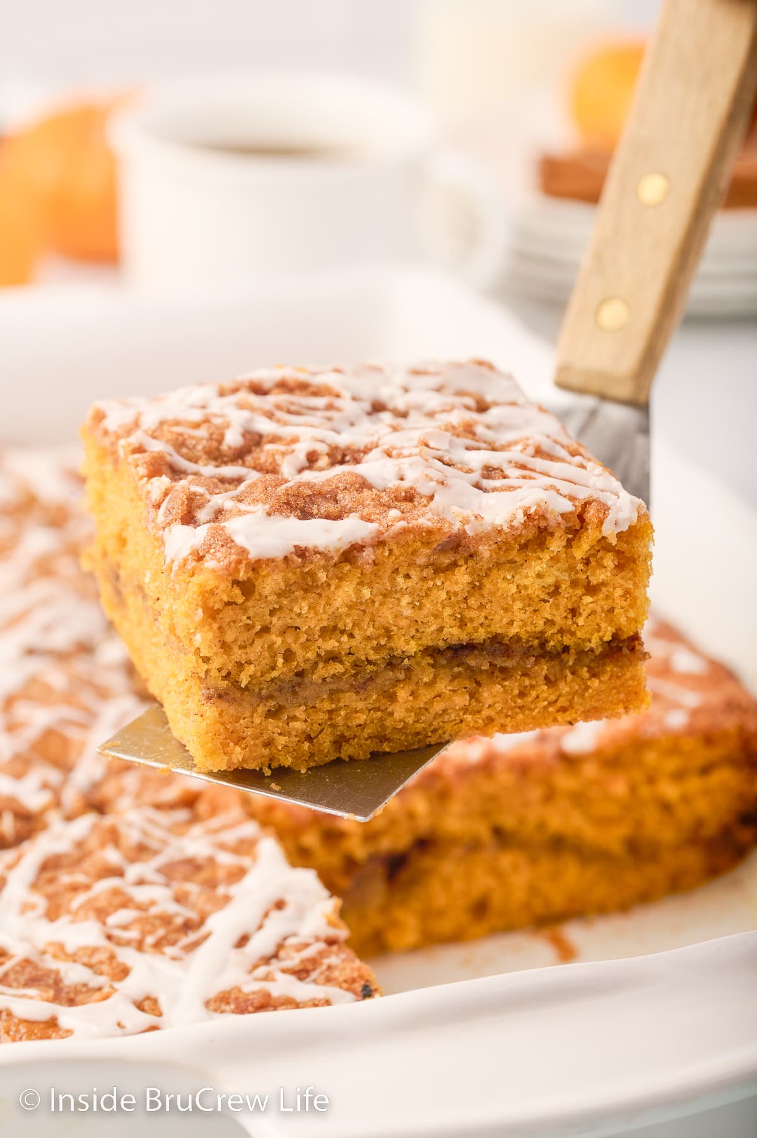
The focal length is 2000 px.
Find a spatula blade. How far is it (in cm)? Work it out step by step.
Pixel: (282, 785)
Edge pixels: (98, 748), (402, 785)
Size in the image = √((402 - 98)² + (785 - 748)²) = 306 px
Actual size ≈ 5.2 cm
Depth = focal length × actual size / size in the image = 2000 × 5.2 / 306 = 34.0 cm
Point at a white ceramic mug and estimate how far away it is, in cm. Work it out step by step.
Pixel: (289, 181)
Edge pixels: (122, 171), (494, 195)
Size in the image = √((494 - 122)² + (195 - 171)²) = 373 px
Actual size ≈ 10.8 cm
Depth = focal length × actual size / size in the image = 2000 × 10.8 / 373 = 57.9 cm
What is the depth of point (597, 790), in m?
0.440
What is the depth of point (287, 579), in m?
0.325
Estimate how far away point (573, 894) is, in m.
0.452
